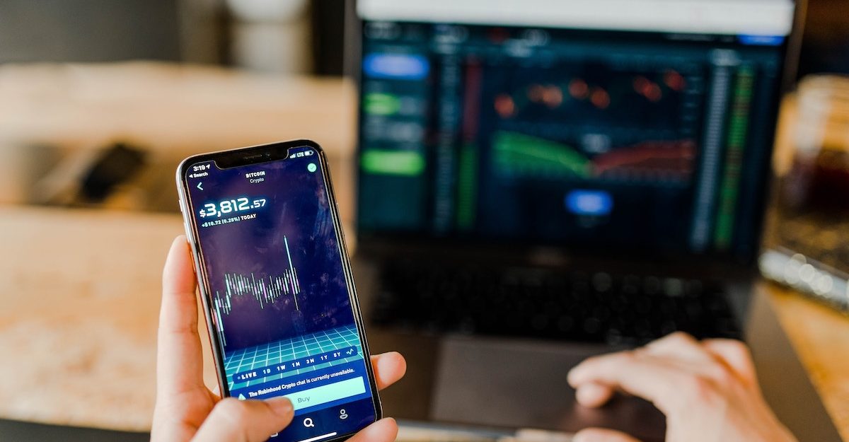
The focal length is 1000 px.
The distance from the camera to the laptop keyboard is 0.76 m.
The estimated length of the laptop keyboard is 0.27 m.
